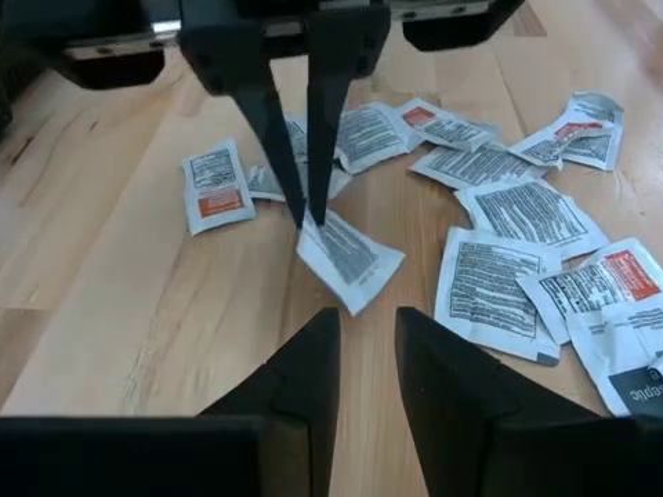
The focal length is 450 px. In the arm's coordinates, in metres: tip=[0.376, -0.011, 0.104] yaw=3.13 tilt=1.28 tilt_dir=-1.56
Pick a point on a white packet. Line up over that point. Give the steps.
White packet: at (484, 309)
Spot straight below the gripper: (374, 458)
Error right in the image ≈ 0.048 m
Error up in the image ≈ 0.053 m
Image right, in the arm's axes = (cos(yaw), sin(yaw)) = (cos(3.13), sin(3.13)) = (-1.000, 0.012)
Image up, in the arm's axes = (-sin(yaw), cos(yaw)) = (-0.012, -1.000)
Move = error right · image right + error up · image up = 0.048 · (-1.000, 0.012) + 0.053 · (-0.012, -1.000) = (-0.049, -0.052) m
Goal = tip + move = (0.376, -0.011) + (-0.049, -0.052) = (0.327, -0.063) m
Distance to move = √((-0.049)² + (-0.052)²) = 0.071 m
Lined up to begin with (within 0.02 m)? 0.071 ≥ 0.02, so no
